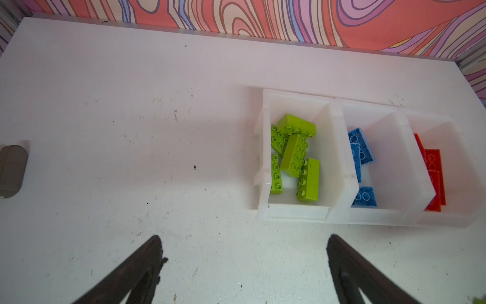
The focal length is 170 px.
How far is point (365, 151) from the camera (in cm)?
31.9
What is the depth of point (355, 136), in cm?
32.4
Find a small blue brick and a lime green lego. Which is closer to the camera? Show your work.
Small blue brick: pixel (357, 134), depth ≈ 32.8 cm
Lime green lego: pixel (307, 192), depth ≈ 26.5 cm
Depths: 26.5 < 32.8
Closer to the camera: lime green lego
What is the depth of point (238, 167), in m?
0.298
